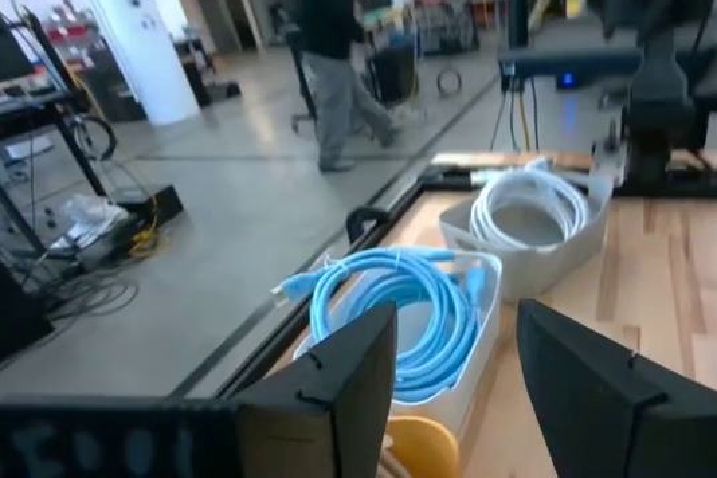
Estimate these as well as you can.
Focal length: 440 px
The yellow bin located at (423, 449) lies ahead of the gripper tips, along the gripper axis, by 13.8 cm.
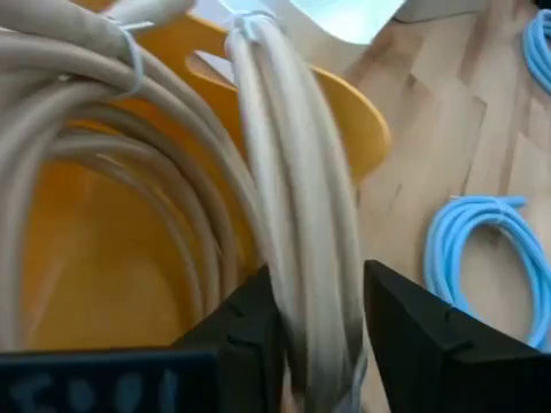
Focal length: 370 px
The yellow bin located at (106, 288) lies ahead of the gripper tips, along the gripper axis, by 4.7 cm.
